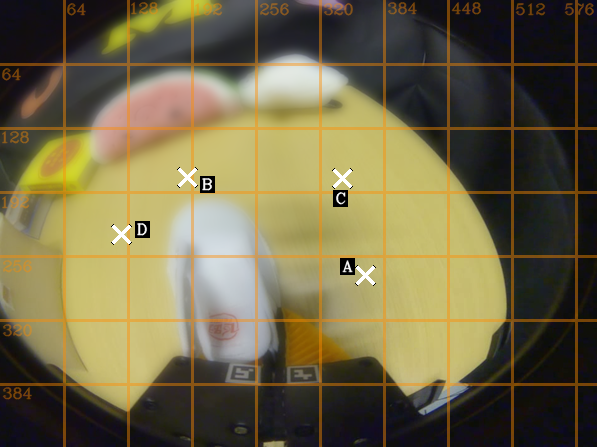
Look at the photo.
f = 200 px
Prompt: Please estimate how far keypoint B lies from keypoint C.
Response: 204 millimeters.

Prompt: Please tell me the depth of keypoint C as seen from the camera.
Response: 244 millimeters.

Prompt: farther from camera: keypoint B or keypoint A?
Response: Keypoint B.

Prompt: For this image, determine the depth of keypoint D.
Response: 176 millimeters.

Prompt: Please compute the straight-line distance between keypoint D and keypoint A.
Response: 287 millimeters.

